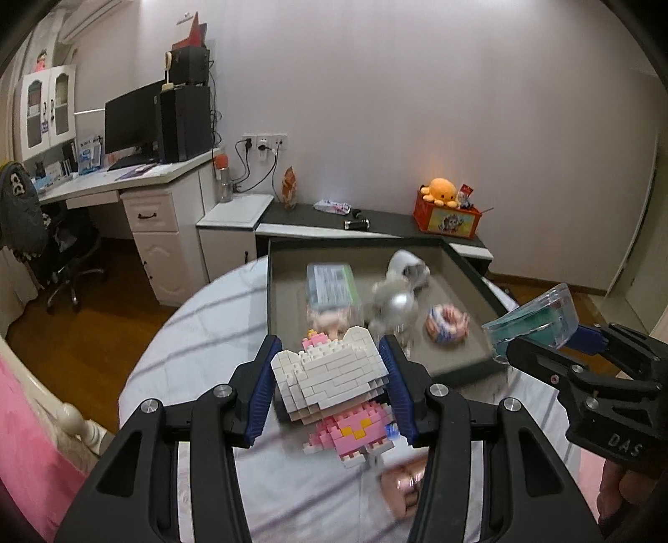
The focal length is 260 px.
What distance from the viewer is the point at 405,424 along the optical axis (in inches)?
2.81

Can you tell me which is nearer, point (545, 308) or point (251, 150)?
point (545, 308)

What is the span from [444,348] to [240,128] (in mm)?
1390

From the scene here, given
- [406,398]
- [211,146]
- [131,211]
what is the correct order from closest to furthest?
1. [406,398]
2. [131,211]
3. [211,146]

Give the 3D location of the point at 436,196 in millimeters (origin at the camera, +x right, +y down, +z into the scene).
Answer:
(539, -391, 1152)

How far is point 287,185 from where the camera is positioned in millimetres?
1256

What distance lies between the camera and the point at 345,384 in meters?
0.091

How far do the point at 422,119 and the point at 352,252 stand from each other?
1.148 m

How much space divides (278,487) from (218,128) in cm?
151.7

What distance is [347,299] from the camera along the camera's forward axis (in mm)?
294

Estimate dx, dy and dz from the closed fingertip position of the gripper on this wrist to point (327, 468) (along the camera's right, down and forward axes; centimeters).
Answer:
(0.0, 12.6, 4.0)

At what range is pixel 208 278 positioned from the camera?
1.290 meters

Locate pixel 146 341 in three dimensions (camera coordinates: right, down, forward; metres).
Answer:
(-0.901, 0.332, 1.017)

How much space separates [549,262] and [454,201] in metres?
1.258

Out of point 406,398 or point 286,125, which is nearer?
point 406,398

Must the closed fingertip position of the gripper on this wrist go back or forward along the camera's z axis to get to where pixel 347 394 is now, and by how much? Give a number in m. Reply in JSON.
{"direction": "back", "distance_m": 0.042}

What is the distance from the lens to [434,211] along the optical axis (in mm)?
1171

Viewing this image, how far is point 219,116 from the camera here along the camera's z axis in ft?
3.674

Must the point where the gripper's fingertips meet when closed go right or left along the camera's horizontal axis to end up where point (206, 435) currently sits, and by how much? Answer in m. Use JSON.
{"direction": "left", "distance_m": 0.033}

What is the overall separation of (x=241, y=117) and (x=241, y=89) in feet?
0.551

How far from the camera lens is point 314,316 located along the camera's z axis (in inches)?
10.18

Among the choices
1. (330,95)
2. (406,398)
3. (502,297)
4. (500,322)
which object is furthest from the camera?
(330,95)

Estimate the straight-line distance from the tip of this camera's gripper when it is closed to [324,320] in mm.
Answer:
120

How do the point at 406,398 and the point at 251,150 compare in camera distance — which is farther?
the point at 251,150

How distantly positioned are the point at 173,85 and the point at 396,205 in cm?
133.6

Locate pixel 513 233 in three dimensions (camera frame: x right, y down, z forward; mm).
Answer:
(1281, -288, 1421)

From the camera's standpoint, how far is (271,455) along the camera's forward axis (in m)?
0.175
